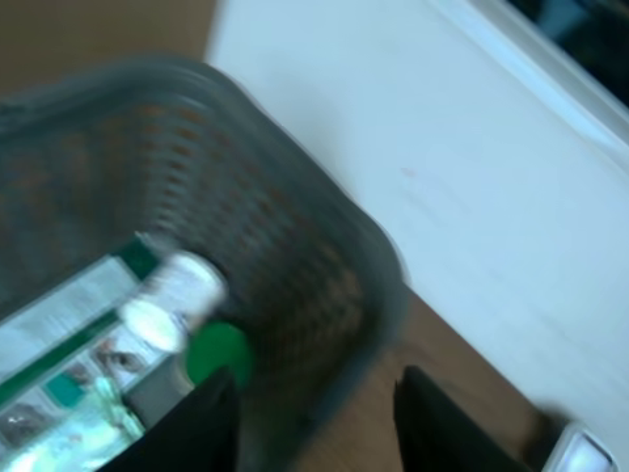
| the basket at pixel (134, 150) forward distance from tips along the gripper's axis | 0.318m |
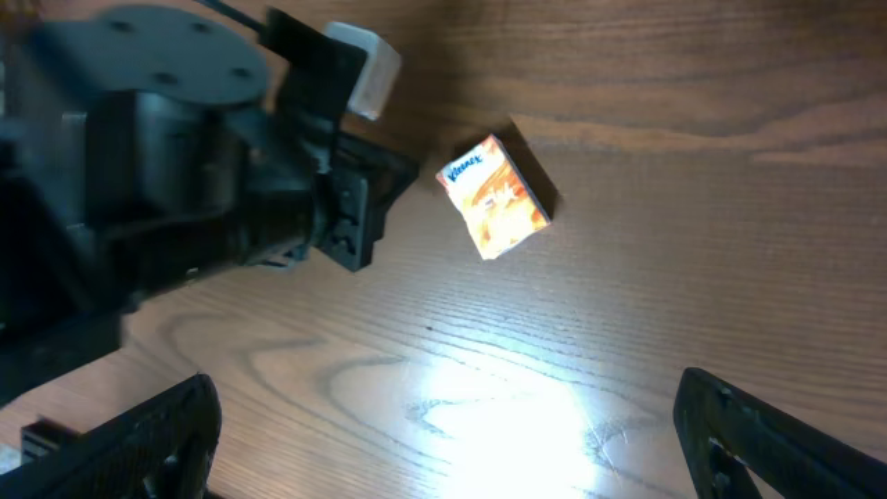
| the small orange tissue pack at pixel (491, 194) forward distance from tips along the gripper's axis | 0.224m |
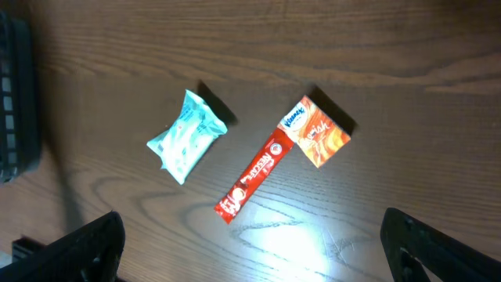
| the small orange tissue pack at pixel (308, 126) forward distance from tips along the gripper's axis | 0.204m |
